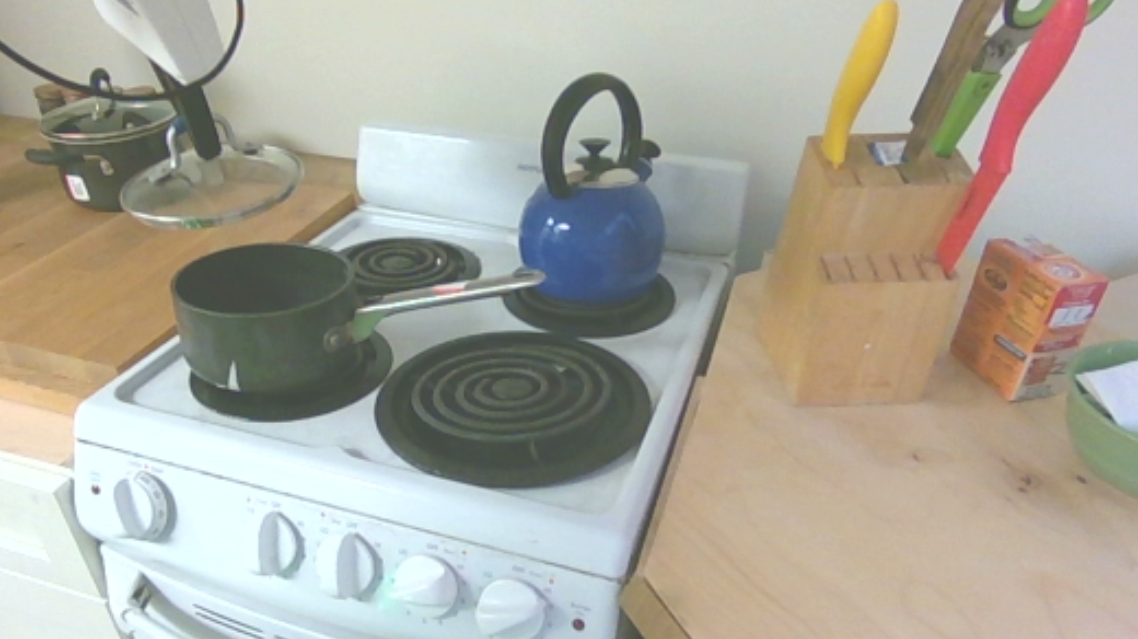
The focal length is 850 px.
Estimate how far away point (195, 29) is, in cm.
58.8
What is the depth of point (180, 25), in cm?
58.1
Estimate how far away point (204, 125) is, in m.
0.71
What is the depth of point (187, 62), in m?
0.59
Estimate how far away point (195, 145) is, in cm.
72.2
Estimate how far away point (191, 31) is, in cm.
58.7
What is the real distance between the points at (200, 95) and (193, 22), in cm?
11.5
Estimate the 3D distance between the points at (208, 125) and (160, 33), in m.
0.14
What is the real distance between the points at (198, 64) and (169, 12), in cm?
3.8
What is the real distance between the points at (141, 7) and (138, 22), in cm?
5.7
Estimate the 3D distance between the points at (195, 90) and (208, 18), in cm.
11.0
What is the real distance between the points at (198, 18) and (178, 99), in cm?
11.4
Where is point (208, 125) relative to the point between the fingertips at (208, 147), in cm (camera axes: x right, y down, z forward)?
0.8, -1.2, -2.1
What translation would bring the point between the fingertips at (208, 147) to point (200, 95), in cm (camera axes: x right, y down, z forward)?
0.8, -3.1, -4.4
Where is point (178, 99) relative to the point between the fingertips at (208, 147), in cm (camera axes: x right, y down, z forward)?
-0.6, -2.4, -5.3
